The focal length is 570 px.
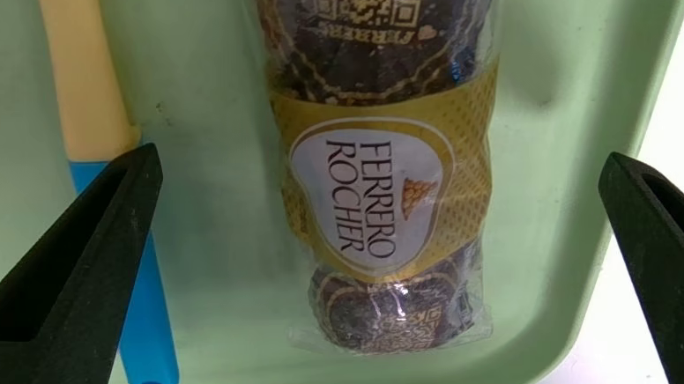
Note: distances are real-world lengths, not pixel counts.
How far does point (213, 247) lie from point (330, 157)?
62 millimetres

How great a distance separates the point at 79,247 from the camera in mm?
91

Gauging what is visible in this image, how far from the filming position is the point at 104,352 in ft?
0.294

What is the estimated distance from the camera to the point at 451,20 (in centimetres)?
9.2

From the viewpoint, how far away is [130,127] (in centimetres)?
12.1

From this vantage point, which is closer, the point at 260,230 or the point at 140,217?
the point at 140,217

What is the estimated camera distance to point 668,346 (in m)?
0.094

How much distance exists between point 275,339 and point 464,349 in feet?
0.210

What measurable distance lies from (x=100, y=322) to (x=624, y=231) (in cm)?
9.5

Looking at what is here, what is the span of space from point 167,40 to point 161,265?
0.213ft

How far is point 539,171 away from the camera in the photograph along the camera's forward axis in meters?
0.150

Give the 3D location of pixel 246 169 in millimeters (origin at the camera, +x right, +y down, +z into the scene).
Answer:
(-23, -5, 140)

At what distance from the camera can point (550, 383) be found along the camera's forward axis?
0.702 feet

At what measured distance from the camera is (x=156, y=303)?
0.467 ft

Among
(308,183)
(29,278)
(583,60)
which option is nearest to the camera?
(29,278)

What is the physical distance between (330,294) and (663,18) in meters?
0.094

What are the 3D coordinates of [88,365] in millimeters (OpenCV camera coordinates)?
(-37, 26, 83)

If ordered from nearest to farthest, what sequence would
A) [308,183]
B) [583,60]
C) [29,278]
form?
[29,278] → [308,183] → [583,60]

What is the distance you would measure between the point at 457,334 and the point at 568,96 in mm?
65

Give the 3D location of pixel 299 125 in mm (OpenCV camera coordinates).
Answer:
(-8, -12, 104)

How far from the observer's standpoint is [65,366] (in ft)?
0.247

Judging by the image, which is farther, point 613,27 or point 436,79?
point 613,27

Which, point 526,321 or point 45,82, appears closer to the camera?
point 45,82
